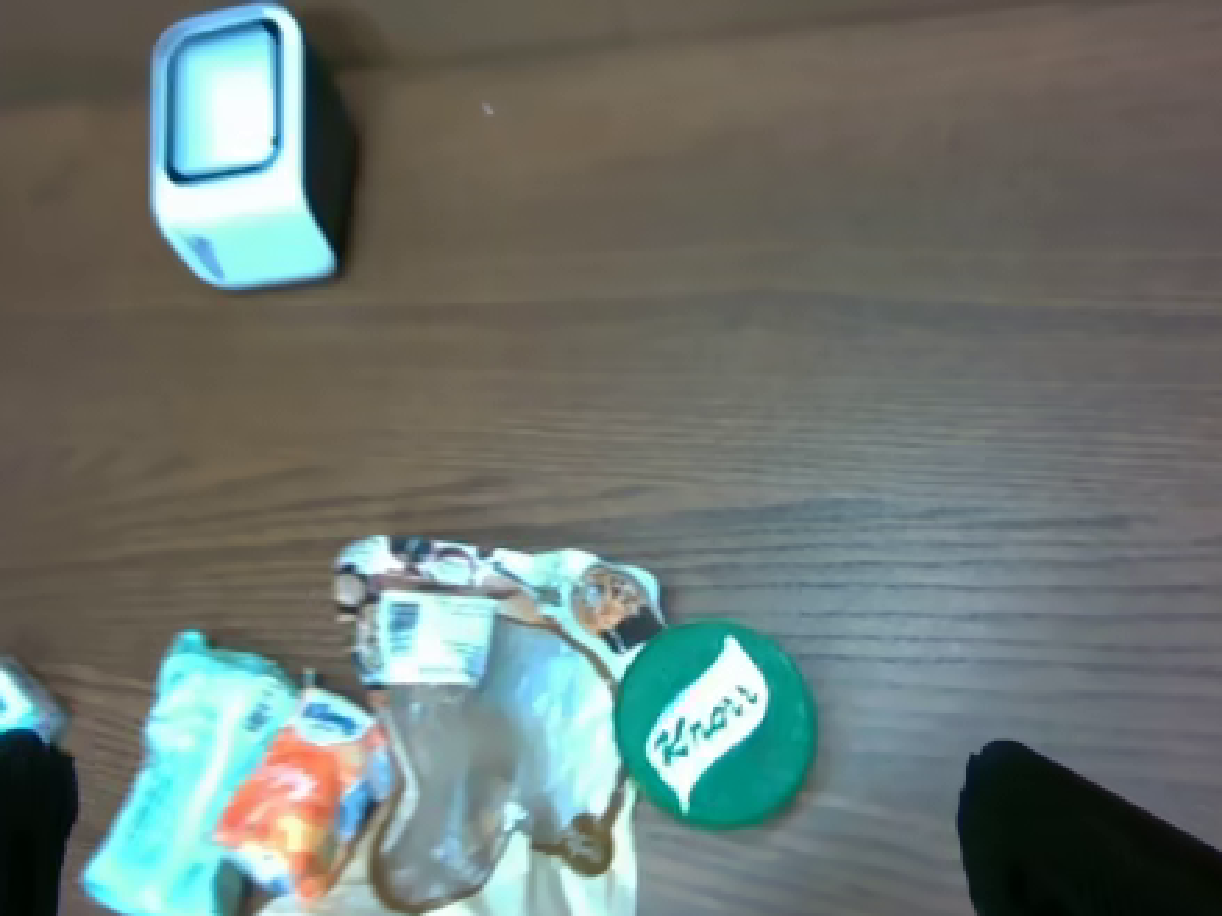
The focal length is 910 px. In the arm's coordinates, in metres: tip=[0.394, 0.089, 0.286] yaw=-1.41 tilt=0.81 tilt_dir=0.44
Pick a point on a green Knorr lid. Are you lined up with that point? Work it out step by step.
Green Knorr lid: pixel (711, 722)
Spot straight below the gripper: (718, 776)
Gap right in the image ≈ 0.000 m
Gap up in the image ≈ 0.016 m
Image right, in the arm's axes = (cos(yaw), sin(yaw)) = (cos(-1.41), sin(-1.41)) = (0.160, -0.987)
Image up, in the arm's axes = (-sin(yaw), cos(yaw)) = (0.987, 0.160)
Move = gap right × image right + gap up × image up = 0.000 × (0.160, -0.987) + 0.016 × (0.987, 0.160) = (0.016, 0.003) m
Goal = tip + move = (0.394, 0.089) + (0.016, 0.003) = (0.410, 0.092) m
Distance to move = √(0.016² + 0.003²) = 0.016 m
Lined up (within 0.02 m)? 0.016 < 0.02, so yes
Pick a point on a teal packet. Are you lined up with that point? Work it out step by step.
Teal packet: pixel (204, 767)
Spot straight below the gripper: (718, 776)
Gap right in the image ≈ -0.232 m
Gap up in the image ≈ 0.002 m
Image right, in the arm's axes = (cos(yaw), sin(yaw)) = (cos(-1.41), sin(-1.41)) = (0.160, -0.987)
Image up, in the arm's axes = (-sin(yaw), cos(yaw)) = (0.987, 0.160)
Move = gap right × image right + gap up × image up = -0.232 × (0.160, -0.987) + 0.002 × (0.987, 0.160) = (-0.035, 0.229) m
Goal = tip + move = (0.394, 0.089) + (-0.035, 0.229) = (0.359, 0.318) m
Distance to move = √((-0.035)² + 0.229²) = 0.232 m
Lined up (within 0.02 m)? 0.232 ≥ 0.02, so no
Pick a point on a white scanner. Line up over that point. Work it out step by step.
White scanner: pixel (243, 143)
Spot straight below the gripper: (718, 776)
Gap right in the image ≈ -0.220 m
Gap up in the image ≈ 0.302 m
Image right, in the arm's axes = (cos(yaw), sin(yaw)) = (cos(-1.41), sin(-1.41)) = (0.160, -0.987)
Image up, in the arm's axes = (-sin(yaw), cos(yaw)) = (0.987, 0.160)
Move = gap right × image right + gap up × image up = -0.220 × (0.160, -0.987) + 0.302 × (0.987, 0.160) = (0.263, 0.265) m
Goal = tip + move = (0.394, 0.089) + (0.263, 0.265) = (0.657, 0.354) m
Distance to move = √(0.263² + 0.265²) = 0.373 m
Lined up before the move (within 0.02 m)? 0.373 ≥ 0.02, so no
